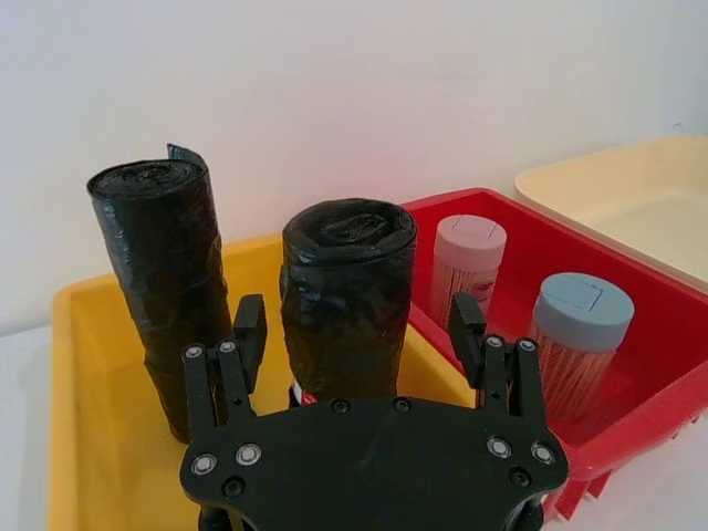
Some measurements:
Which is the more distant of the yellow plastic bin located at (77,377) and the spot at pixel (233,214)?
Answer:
the spot at pixel (233,214)
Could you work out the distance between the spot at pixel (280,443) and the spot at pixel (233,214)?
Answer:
0.306 meters
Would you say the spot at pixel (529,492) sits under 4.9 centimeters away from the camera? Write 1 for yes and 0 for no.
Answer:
0
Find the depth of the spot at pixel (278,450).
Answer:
0.111 meters
